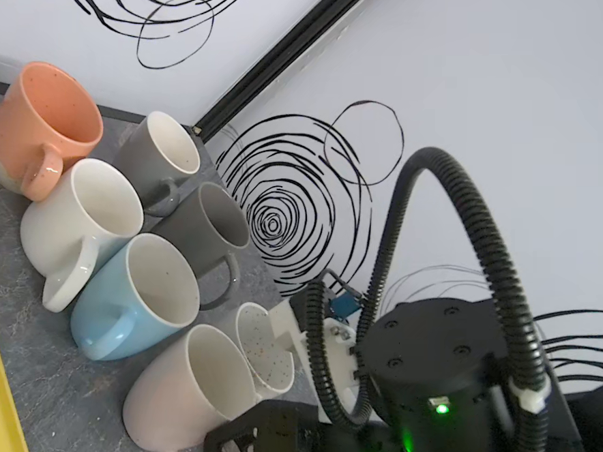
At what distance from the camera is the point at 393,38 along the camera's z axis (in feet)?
2.508

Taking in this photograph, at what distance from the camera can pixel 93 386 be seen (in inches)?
14.47

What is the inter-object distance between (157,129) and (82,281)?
204mm

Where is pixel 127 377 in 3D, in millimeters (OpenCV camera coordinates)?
(-165, 137, 406)

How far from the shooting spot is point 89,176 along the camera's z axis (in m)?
0.378

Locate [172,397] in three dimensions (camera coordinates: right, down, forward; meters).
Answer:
(-0.103, 0.129, 0.347)

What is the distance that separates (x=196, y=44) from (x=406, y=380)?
582mm

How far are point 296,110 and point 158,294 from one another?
0.515 meters

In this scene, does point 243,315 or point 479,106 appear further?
point 479,106

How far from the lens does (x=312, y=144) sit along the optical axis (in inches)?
31.82

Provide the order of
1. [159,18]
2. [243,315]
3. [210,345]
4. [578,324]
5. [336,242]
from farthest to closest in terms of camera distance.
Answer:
[336,242] → [578,324] → [159,18] → [243,315] → [210,345]

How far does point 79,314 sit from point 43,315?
1.45 inches

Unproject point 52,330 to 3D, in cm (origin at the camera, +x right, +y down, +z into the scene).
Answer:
(-21.7, 8.7, 35.8)

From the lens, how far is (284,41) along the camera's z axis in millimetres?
796

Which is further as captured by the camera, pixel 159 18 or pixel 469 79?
pixel 469 79

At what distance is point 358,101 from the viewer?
2.568 feet

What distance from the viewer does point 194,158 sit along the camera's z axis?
52.0cm

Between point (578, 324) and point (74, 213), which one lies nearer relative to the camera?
point (74, 213)

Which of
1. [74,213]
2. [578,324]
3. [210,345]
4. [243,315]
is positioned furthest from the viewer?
[578,324]

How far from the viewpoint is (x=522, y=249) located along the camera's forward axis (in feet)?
2.334

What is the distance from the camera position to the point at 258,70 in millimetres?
812

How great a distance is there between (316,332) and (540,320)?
52.2 centimetres

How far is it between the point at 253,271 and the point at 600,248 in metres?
0.418
